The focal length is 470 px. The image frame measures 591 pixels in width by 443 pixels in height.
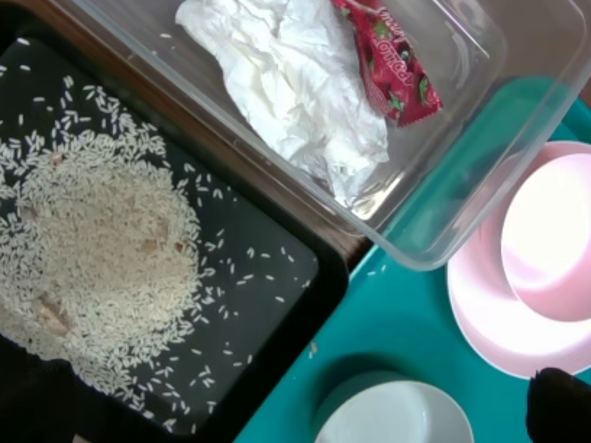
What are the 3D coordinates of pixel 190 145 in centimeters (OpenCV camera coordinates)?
(-7.0, -5.1, 31.7)

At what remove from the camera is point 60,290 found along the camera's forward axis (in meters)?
0.31

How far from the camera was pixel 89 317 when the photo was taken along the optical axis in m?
0.32

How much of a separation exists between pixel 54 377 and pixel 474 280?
332 millimetres

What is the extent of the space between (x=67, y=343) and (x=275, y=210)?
0.544ft

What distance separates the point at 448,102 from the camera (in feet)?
1.12

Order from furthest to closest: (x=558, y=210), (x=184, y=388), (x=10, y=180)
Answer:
1. (x=558, y=210)
2. (x=184, y=388)
3. (x=10, y=180)

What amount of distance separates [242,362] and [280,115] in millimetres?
178

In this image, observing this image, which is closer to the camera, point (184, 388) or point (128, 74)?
point (128, 74)

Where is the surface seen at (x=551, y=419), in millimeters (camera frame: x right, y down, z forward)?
(48, 37, 86)

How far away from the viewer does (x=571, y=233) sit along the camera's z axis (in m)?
0.37

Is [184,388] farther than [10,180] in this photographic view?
Yes

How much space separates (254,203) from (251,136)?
0.186 ft

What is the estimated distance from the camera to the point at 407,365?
1.200ft

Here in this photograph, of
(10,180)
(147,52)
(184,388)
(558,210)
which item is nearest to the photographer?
(147,52)

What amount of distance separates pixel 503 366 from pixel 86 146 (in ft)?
1.14

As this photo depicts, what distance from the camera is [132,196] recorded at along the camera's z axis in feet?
1.03

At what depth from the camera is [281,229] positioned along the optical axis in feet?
1.10

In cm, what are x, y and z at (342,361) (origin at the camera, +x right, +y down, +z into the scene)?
(3.6, 10.6, 35.6)

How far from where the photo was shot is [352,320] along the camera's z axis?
0.35m

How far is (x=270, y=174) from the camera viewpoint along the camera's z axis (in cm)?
32.9

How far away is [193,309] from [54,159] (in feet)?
0.44
